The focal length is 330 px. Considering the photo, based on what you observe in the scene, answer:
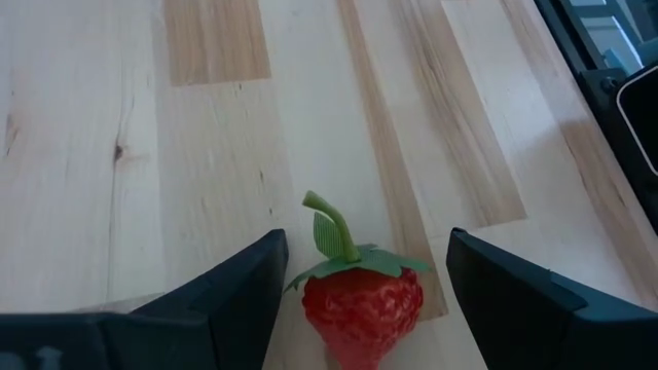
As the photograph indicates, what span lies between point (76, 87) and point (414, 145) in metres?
0.13

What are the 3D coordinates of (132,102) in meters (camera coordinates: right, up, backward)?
(-0.074, 0.032, -0.122)

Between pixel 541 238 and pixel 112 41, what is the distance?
18.7 centimetres

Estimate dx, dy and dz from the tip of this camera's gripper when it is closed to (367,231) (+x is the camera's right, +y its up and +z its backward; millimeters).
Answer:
(3, 3, -13)

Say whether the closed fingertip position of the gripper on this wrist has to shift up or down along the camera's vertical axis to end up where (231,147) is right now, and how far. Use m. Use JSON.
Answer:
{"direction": "up", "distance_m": 0.034}

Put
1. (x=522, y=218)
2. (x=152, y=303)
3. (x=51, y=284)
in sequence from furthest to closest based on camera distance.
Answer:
1. (x=522, y=218)
2. (x=51, y=284)
3. (x=152, y=303)

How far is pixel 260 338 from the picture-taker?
8.4 centimetres

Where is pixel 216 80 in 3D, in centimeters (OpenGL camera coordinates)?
(-4.5, 4.2, -13.0)

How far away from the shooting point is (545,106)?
0.15 meters

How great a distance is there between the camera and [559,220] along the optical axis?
0.14 m

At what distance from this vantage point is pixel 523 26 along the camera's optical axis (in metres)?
0.17

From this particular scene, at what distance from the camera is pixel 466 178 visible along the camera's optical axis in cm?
13.6

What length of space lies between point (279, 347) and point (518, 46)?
17.2 centimetres

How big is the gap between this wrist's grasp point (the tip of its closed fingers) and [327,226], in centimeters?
1.4

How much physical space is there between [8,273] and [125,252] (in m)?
0.03

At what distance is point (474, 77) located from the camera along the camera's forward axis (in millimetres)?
152

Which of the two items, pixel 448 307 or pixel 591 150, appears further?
pixel 591 150

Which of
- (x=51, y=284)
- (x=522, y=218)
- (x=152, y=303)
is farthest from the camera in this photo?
(x=522, y=218)

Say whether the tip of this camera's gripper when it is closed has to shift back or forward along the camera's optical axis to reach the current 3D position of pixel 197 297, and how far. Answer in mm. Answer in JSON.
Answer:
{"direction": "back", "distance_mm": 45}

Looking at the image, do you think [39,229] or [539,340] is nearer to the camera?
[539,340]

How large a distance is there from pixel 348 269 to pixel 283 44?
0.10 m

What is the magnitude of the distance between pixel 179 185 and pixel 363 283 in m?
0.07

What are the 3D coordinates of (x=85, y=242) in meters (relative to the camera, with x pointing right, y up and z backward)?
(-0.079, -0.017, -0.106)

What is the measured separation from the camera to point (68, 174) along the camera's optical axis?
0.366ft

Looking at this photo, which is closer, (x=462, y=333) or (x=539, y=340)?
(x=539, y=340)

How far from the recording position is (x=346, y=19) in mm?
150

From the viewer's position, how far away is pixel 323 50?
14.3 centimetres
